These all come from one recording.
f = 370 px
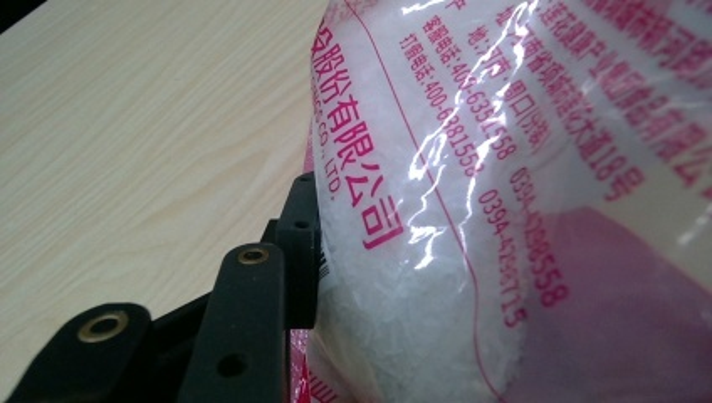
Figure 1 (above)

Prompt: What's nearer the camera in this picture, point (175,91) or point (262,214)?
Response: point (262,214)

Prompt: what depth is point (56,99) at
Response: 9.9 inches

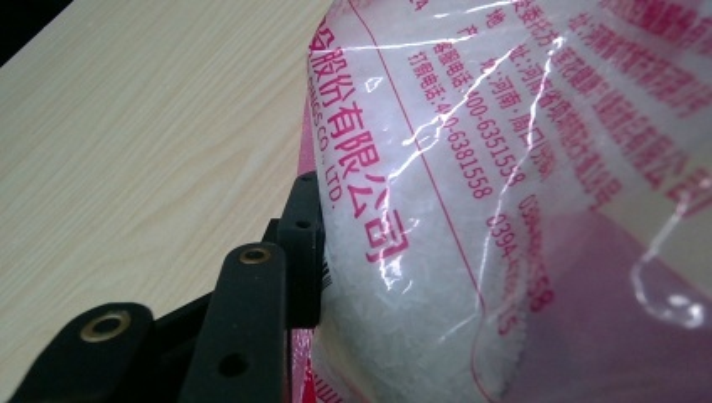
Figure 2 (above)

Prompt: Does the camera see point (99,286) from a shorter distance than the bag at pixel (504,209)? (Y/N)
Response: N

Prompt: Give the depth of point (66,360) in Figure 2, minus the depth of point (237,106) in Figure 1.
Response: -5.9 inches

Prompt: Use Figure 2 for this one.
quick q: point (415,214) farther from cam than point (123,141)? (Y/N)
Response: N

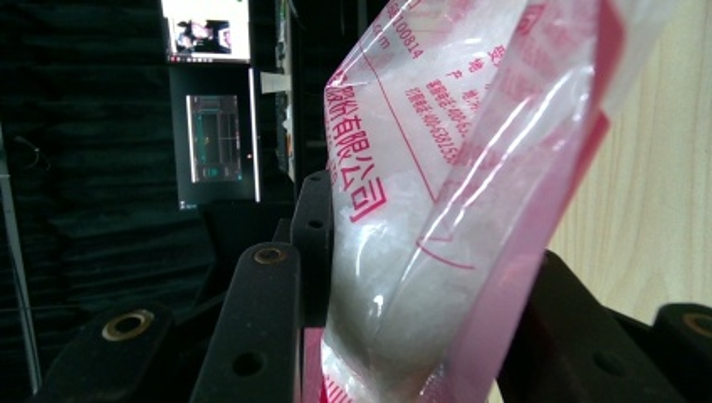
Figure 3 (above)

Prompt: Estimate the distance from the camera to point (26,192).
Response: 79.7 inches

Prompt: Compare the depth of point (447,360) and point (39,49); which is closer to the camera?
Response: point (447,360)

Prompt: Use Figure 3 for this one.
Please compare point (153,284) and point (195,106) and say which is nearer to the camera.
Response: point (195,106)

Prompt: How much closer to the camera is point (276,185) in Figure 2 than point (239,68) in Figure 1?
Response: 2.3 inches

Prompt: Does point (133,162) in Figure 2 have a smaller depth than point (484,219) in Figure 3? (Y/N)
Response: N

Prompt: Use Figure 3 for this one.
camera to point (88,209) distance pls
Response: 82.2 inches

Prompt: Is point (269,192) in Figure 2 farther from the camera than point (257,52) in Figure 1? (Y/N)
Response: N

